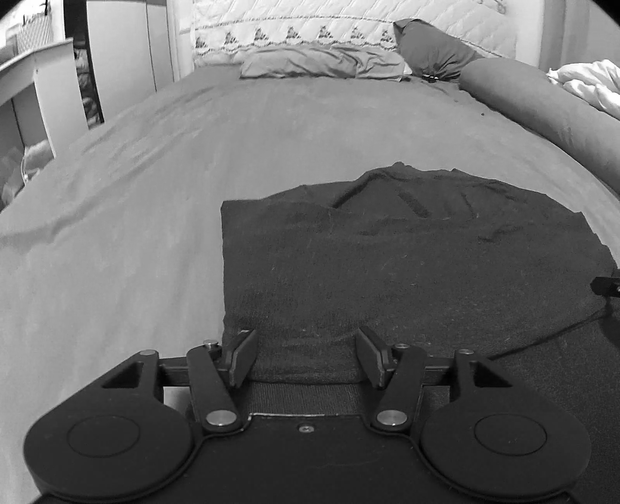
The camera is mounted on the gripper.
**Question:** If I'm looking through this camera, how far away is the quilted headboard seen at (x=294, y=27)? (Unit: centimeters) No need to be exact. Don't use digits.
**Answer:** One hundred one centimetres

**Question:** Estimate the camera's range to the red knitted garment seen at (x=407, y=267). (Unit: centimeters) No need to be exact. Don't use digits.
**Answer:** Eighteen centimetres

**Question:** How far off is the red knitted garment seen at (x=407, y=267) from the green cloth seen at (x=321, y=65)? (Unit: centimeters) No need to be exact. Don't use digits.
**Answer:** Ninety-eight centimetres

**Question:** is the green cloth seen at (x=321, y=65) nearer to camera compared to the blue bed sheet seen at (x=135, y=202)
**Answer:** No

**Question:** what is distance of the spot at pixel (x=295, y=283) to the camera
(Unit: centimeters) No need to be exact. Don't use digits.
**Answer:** Seventeen centimetres

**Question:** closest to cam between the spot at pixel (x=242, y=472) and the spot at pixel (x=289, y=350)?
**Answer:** The spot at pixel (x=242, y=472)

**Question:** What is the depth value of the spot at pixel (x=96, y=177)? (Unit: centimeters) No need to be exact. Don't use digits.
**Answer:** Thirty centimetres

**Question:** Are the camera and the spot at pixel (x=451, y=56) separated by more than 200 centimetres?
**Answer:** No

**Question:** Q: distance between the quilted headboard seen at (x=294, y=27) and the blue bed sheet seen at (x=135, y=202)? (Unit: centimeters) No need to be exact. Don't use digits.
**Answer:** One hundred thirty-three centimetres

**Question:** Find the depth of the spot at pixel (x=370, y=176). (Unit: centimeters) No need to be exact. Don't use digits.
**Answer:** Twenty-seven centimetres

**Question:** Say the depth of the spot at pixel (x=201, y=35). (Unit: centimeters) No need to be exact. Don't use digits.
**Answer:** One hundred one centimetres

